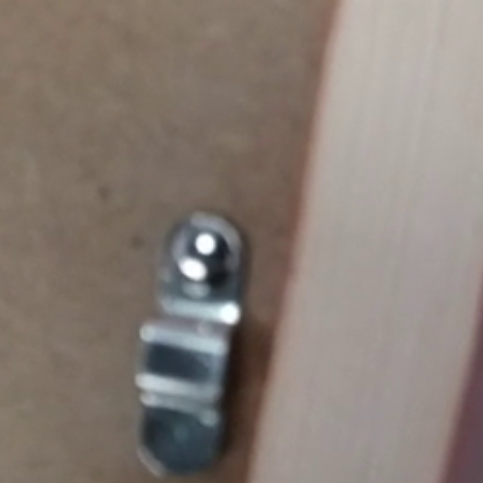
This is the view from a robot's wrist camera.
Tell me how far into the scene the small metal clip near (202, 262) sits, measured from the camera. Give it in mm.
approximately 87 mm
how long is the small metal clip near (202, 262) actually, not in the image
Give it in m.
approximately 0.024 m
